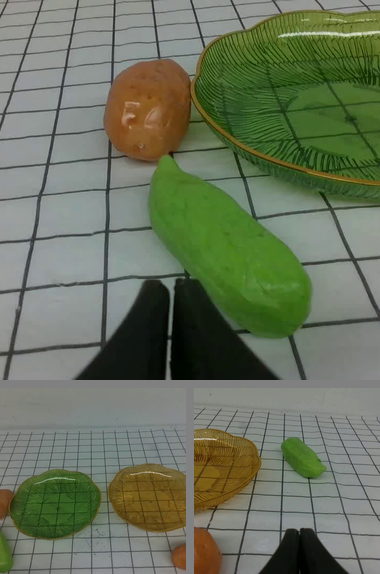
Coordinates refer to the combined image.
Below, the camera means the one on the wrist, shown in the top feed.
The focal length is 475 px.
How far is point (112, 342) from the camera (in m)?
0.083
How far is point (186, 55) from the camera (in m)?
0.483
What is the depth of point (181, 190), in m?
0.273
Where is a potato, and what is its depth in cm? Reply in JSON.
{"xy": [147, 107], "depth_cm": 32.2}
